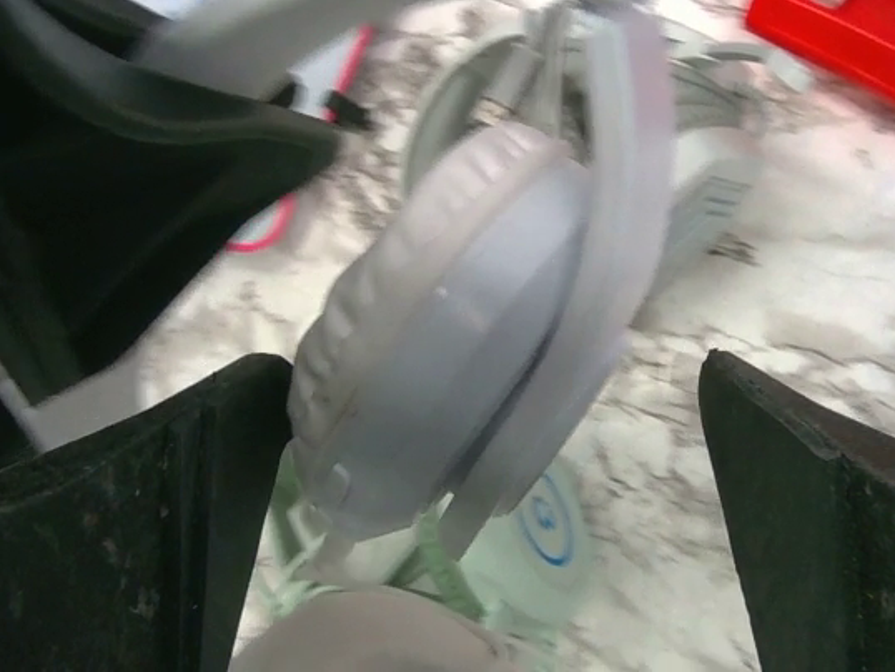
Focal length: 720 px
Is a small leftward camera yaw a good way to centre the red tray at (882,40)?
no

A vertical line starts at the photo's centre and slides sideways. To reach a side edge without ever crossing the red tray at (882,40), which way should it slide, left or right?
left

